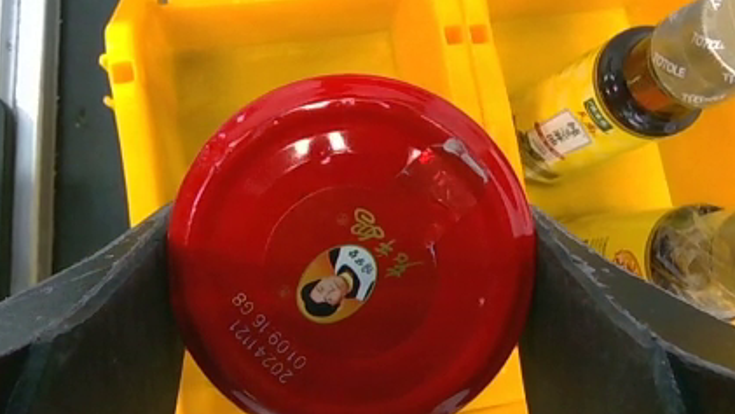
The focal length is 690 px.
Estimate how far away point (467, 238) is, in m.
0.115
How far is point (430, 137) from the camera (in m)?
0.114
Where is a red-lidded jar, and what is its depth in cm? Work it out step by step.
Position in the image: (355, 231)
Edges: (170, 259), (533, 259)
Span in pixels = 533 - 170 = 363 px
True span: about 6.1 cm
Distance from the camera = focal length * true span / span in pixels = 690 * 6.1 / 363 = 11.6 cm
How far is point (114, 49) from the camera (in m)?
0.224
